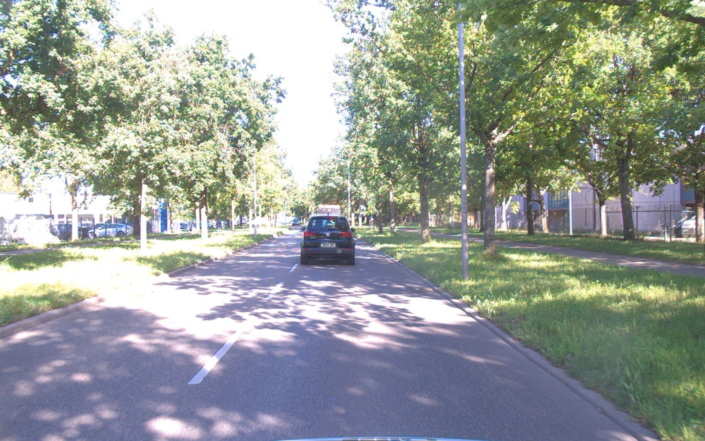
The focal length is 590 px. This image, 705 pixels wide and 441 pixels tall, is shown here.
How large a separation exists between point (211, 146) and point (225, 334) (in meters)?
26.6

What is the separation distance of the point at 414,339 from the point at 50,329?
5.64 meters

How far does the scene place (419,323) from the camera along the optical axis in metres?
8.91

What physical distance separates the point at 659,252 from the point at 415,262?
808 centimetres

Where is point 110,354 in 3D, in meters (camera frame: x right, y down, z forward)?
(-2.93, 1.54, 7.00)

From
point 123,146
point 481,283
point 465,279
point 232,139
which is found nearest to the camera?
point 481,283

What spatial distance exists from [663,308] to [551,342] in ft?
9.97

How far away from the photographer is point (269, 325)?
8677 millimetres

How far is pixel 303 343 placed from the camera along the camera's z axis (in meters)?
7.40

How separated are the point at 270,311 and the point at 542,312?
14.4ft

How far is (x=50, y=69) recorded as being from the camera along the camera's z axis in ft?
42.7

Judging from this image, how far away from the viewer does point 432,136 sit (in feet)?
89.4

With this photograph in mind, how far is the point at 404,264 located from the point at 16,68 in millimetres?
12535

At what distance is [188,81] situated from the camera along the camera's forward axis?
24.3 metres

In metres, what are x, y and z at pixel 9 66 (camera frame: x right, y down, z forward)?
(-7.49, -3.07, 12.72)

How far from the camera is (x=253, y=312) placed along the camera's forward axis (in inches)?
390

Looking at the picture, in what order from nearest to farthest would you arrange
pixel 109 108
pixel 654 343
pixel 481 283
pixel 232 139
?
pixel 654 343 → pixel 481 283 → pixel 109 108 → pixel 232 139

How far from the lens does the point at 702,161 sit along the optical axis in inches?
998

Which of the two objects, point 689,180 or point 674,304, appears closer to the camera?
point 674,304

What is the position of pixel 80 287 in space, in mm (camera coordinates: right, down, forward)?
(-5970, 1459, 12766)

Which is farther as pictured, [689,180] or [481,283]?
[689,180]

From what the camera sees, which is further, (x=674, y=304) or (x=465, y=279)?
(x=465, y=279)

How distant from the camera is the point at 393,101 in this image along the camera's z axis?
27966 mm
